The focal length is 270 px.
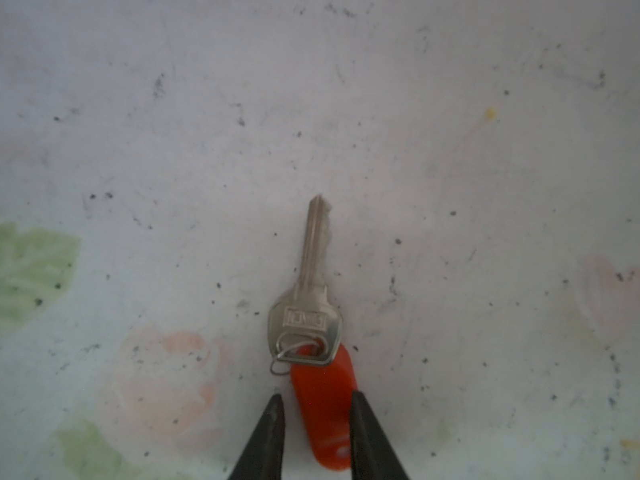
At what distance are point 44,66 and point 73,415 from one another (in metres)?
0.10

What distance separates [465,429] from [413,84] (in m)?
0.12

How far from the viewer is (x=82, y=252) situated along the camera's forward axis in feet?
0.28

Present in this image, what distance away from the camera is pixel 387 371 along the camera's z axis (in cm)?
9.9

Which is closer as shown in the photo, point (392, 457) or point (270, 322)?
point (392, 457)

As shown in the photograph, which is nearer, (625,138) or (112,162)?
(112,162)

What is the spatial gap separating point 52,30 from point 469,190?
0.14 meters

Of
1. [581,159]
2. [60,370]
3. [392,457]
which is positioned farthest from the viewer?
[581,159]

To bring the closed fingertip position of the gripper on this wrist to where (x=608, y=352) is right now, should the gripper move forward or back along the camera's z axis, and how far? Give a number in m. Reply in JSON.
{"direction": "forward", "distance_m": 0.019}

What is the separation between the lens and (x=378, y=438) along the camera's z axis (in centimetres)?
6.7

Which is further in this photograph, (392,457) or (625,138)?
(625,138)

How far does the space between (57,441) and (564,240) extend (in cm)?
19.6

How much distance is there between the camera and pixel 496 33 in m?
0.10

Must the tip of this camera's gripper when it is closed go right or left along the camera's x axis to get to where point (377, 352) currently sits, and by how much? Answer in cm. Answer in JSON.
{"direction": "right", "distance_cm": 2.3}

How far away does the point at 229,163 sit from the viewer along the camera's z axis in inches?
3.59

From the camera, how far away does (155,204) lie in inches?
3.49

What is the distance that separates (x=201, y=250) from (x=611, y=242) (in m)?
0.16

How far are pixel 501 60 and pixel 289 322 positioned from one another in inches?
4.56

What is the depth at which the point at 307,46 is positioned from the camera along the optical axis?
3.67 inches

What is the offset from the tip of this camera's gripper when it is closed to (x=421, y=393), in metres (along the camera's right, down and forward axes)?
(0.041, 0.000, 0.010)

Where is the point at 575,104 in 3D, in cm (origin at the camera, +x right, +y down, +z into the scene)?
(9.6, -4.8, 10.5)

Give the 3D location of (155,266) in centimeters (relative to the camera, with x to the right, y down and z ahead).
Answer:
(-5.5, 0.8, 8.9)

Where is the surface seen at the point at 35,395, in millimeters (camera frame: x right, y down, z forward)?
(-95, 48, 85)

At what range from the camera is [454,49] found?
0.10 meters

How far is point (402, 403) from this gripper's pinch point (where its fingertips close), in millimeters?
35

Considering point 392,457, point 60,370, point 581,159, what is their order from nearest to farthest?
point 392,457 < point 60,370 < point 581,159

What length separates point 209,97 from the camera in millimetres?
90
